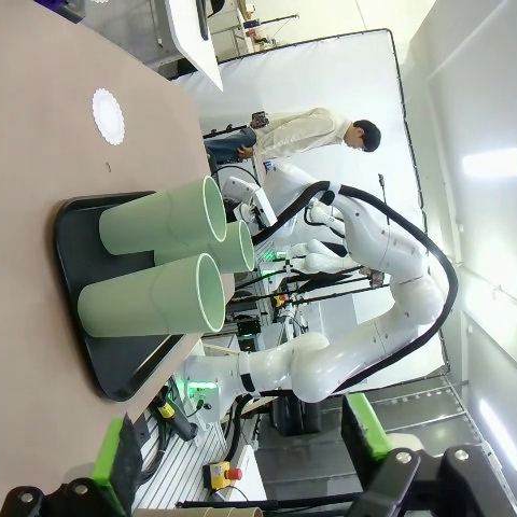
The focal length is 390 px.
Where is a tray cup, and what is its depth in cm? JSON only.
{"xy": [176, 296], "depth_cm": 38.1}
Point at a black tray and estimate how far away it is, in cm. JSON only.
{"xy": [121, 363], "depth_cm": 49.4}
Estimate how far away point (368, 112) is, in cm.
307.7
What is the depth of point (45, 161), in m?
0.400
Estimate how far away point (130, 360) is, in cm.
52.4
